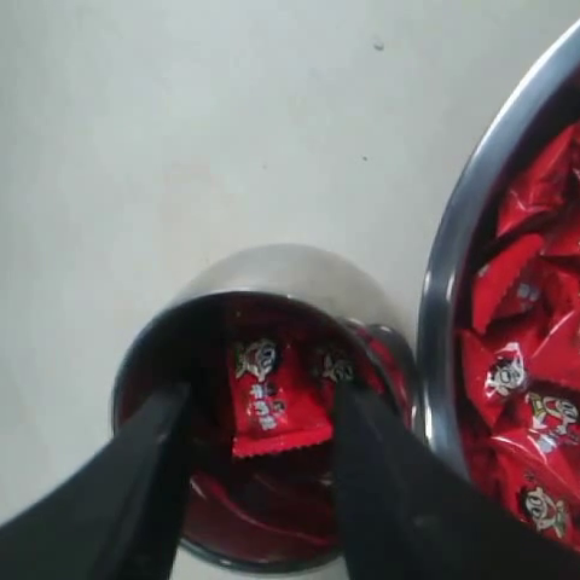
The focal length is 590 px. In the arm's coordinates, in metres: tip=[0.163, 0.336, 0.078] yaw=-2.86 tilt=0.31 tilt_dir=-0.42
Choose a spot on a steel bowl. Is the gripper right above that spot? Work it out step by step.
Steel bowl: at (540, 108)
Where the gripper would land: (307, 345)
Gap right in the picture ≈ 0.057 m
Gap up in the picture ≈ 0.067 m
Picture right, in the arm's axes = (cos(yaw), sin(yaw)) = (cos(-2.86), sin(-2.86)) = (-0.961, -0.278)
Picture up, in the arm's axes = (-sin(yaw), cos(yaw)) = (0.278, -0.961)
Move = gap right × picture right + gap up × picture up = 0.057 × (-0.961, -0.278) + 0.067 × (0.278, -0.961) = (-0.036, -0.080) m
Target = tip + move = (0.163, 0.336) + (-0.036, -0.080) = (0.127, 0.256) m
Length of the move = √((-0.036)² + (-0.080)²) = 0.088 m
Lined up (within 0.02 m)? 0.088 ≥ 0.02, so no
